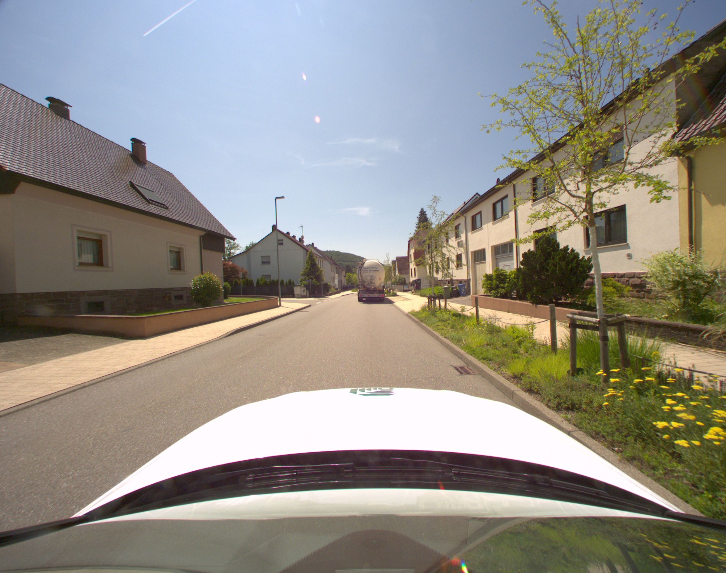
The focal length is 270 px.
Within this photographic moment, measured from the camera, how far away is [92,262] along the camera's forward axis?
10.9m

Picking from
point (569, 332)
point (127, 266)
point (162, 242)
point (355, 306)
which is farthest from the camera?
point (355, 306)

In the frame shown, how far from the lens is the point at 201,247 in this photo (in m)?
17.0

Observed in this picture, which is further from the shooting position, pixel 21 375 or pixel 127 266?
pixel 127 266

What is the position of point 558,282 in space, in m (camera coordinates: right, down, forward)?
(6.55, -0.09, 9.37)

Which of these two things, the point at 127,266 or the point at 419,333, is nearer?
the point at 419,333

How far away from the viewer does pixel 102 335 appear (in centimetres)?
811

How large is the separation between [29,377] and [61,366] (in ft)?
2.00

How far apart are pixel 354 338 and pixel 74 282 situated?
10341mm

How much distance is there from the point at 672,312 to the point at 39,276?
17392 millimetres

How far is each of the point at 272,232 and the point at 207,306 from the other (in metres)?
30.9

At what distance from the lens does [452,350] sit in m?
6.16

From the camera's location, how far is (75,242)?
9776 millimetres

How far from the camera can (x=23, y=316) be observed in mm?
8213

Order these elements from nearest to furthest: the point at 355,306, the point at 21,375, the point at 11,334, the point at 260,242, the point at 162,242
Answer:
the point at 21,375, the point at 11,334, the point at 162,242, the point at 355,306, the point at 260,242

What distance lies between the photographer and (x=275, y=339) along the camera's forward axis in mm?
8138

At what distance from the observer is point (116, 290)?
11.3 meters

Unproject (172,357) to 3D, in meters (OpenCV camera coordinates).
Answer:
(-4.46, 1.65, 6.20)

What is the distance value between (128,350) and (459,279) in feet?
80.3

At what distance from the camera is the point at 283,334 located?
8.93 meters

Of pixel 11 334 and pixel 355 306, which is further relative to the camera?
pixel 355 306

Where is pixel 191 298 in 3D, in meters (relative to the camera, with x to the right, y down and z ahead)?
(-10.26, 0.80, 15.76)

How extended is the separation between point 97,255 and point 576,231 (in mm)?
19686
